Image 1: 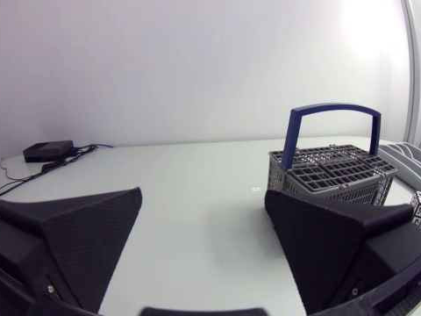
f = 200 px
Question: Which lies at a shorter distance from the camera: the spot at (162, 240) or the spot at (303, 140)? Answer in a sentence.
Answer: I'd say the spot at (162, 240).

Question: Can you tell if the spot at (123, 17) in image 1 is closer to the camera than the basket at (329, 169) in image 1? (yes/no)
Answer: No

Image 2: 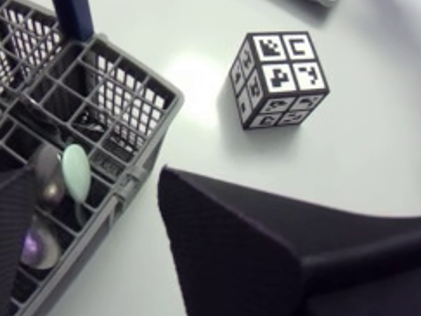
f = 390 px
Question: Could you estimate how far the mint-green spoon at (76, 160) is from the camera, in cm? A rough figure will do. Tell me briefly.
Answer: Roughly 16 cm from the viewpoint.

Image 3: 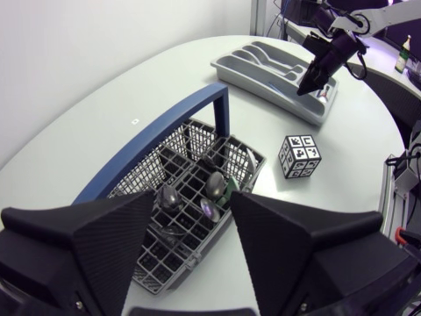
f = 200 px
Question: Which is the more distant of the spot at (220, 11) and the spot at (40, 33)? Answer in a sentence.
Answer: The spot at (220, 11) is the more distant one.

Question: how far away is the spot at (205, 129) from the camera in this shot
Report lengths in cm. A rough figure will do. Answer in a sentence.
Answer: I'd say 30 cm.

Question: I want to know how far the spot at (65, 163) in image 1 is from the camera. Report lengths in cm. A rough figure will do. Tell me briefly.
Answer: 59 cm, roughly.

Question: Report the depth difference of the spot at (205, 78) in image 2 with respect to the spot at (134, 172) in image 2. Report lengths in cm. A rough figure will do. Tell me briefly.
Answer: 17 cm more distance.

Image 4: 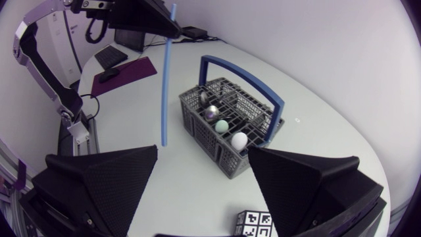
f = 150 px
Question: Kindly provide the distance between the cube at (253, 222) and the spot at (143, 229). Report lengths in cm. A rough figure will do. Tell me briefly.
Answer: About 23 cm, straight-line.

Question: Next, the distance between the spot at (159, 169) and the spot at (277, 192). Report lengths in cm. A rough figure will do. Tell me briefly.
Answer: Looks like 34 cm.

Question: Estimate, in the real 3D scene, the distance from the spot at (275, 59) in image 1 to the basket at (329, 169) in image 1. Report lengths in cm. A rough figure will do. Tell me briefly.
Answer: Around 60 cm, point to point.

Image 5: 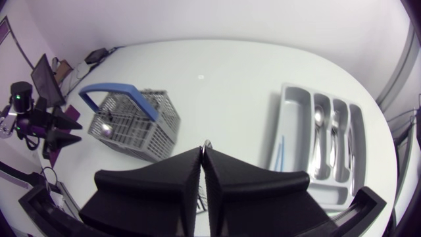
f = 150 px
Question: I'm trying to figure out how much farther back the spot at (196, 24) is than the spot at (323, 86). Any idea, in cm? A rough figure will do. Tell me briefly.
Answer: Something like 24 cm.

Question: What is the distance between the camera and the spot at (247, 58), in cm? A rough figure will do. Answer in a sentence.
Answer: I'd say 53 cm.

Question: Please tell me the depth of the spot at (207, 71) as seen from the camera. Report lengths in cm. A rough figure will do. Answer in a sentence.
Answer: I'd say 53 cm.

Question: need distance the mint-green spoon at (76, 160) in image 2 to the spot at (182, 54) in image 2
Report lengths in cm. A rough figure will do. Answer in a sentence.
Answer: My estimate is 23 cm.

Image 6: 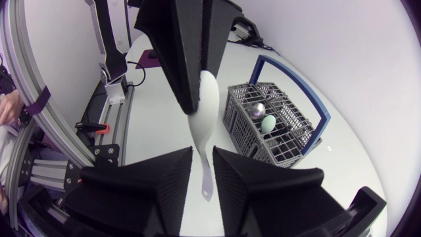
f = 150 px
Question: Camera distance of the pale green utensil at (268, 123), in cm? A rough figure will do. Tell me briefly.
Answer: Somewhere near 24 cm.

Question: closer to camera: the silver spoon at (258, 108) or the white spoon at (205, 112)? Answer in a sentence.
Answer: The white spoon is nearer the lens.

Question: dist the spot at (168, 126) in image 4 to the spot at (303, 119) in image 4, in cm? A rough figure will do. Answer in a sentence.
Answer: I get 48 cm.

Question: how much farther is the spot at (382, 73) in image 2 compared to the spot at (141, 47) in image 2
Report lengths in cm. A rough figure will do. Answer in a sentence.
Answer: The gap is 6 cm.

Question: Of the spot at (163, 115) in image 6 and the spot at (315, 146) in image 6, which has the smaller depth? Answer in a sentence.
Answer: The closer one is the spot at (315, 146) in image 6.

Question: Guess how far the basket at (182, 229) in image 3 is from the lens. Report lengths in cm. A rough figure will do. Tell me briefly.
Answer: 21 cm.

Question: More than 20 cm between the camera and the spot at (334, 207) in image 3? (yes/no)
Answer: Yes

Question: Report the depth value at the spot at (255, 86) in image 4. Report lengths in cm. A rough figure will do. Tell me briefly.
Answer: Roughly 24 cm.

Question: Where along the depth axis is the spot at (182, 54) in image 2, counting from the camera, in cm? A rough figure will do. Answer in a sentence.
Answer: It's about 36 cm away.

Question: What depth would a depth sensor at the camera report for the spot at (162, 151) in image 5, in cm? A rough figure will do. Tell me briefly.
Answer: 34 cm, roughly.

